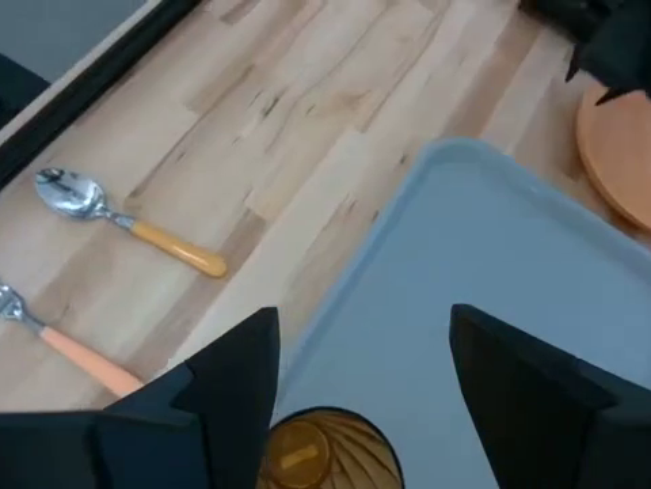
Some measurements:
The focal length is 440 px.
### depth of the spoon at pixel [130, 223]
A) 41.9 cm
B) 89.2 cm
A) 41.9 cm

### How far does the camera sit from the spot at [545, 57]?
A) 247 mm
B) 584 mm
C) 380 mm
B) 584 mm

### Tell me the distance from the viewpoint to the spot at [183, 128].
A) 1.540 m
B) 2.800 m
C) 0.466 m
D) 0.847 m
C) 0.466 m

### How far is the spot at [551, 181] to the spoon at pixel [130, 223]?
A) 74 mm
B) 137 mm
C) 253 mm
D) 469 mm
D) 469 mm

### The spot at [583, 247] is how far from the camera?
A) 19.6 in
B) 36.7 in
A) 19.6 in

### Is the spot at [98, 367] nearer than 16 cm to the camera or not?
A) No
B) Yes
A) No

